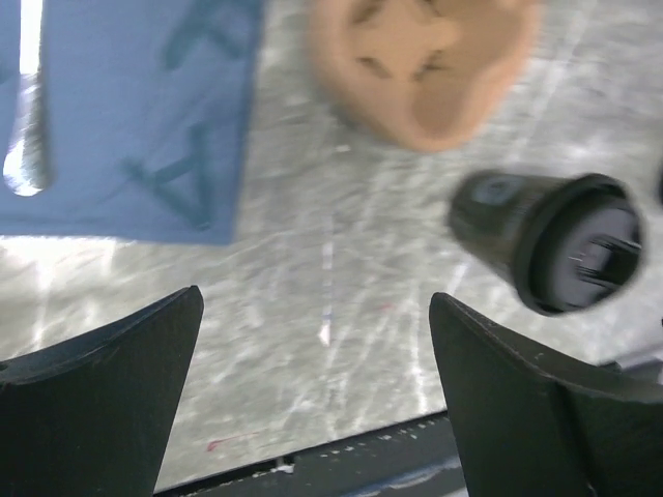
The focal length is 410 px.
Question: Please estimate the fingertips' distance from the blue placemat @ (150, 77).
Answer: 15.3 centimetres.

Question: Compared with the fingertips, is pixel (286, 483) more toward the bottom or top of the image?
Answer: Bottom.

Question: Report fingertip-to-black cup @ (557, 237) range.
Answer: 15.1 centimetres.

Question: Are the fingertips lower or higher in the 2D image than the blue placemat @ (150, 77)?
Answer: Lower.

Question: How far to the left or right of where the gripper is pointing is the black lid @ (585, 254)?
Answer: Right by 15.0 centimetres.

